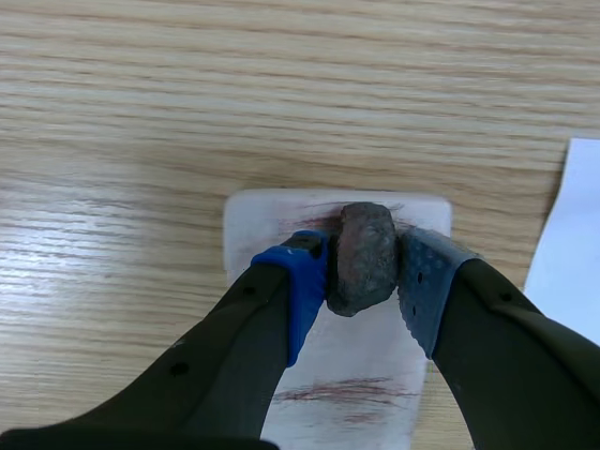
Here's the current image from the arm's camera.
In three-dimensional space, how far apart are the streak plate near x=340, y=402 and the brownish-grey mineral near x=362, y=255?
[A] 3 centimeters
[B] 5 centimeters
[B]

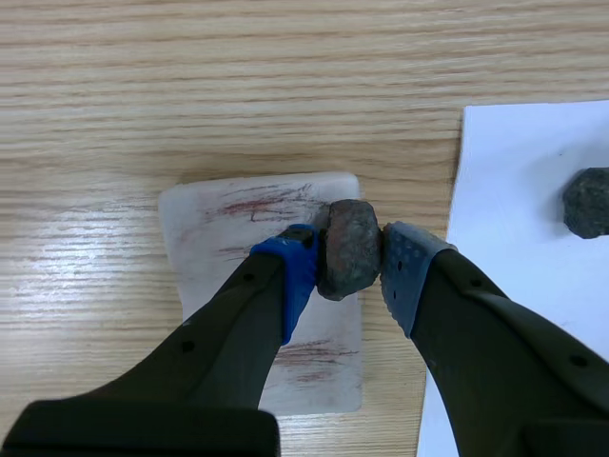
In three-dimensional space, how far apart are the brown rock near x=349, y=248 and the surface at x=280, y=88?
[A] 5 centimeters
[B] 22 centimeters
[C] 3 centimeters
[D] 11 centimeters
[A]

